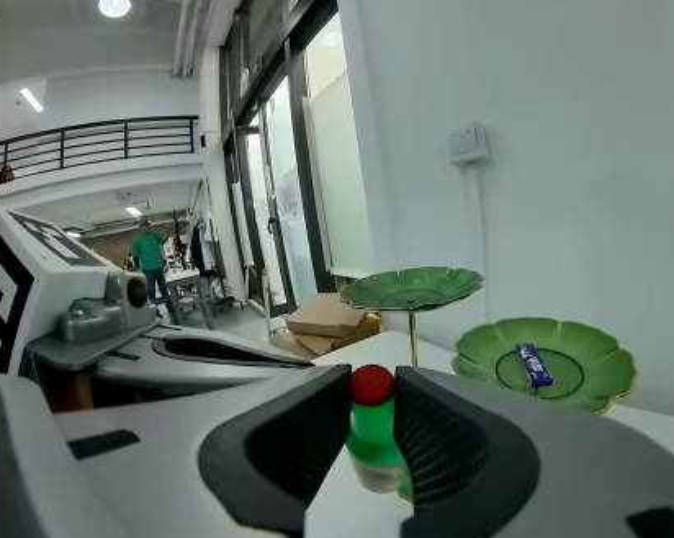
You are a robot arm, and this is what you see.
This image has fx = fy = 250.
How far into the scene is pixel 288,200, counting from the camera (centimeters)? 204.2 cm, roughly.
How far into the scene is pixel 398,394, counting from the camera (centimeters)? 10.0 cm, roughly.
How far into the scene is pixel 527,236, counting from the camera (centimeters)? 42.4 cm, roughly.
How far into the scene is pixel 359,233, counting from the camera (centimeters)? 140.8 cm, roughly.
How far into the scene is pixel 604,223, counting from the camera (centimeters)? 28.8 cm, roughly.
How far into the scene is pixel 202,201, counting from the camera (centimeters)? 407.0 cm, roughly.
